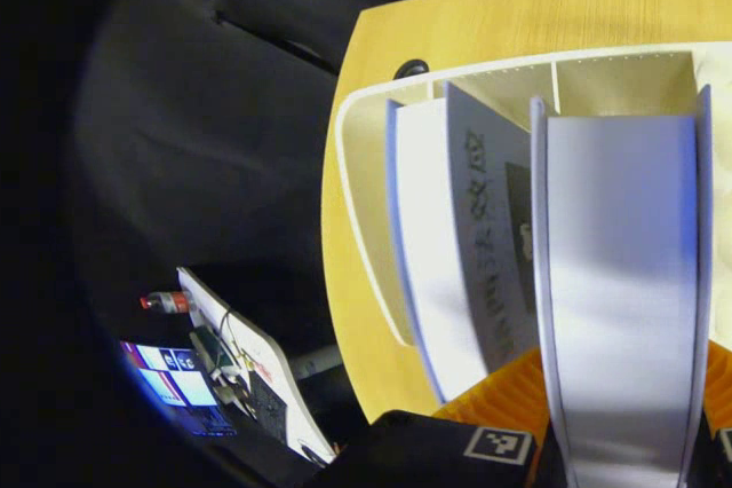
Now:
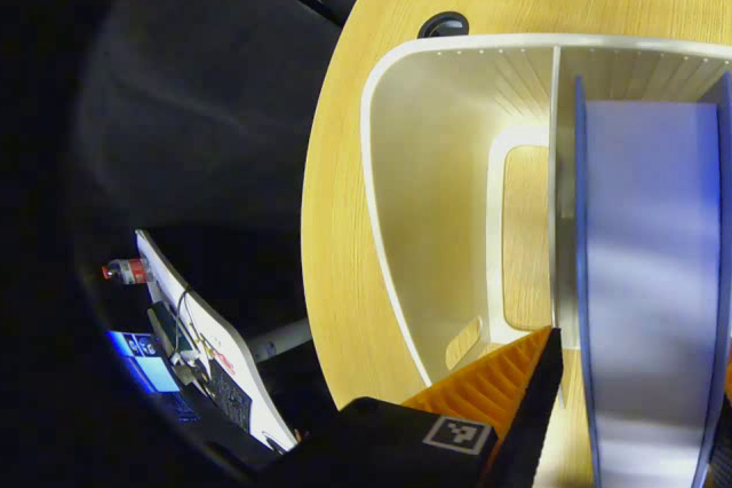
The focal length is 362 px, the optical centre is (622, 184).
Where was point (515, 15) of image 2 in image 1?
[469, 52]
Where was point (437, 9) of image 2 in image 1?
[406, 58]
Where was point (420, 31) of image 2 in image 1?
[394, 76]
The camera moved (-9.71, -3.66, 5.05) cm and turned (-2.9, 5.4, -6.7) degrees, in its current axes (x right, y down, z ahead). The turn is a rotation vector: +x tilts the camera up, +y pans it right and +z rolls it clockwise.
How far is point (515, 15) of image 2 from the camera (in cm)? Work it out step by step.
Same point in image 1: (469, 52)
Lens distortion: too large to triangulate
Estimated depth ≈ 28.2 cm
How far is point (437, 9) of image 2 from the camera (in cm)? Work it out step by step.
Same point in image 1: (406, 58)
Lens distortion: too large to triangulate
Estimated depth ≈ 27.5 cm
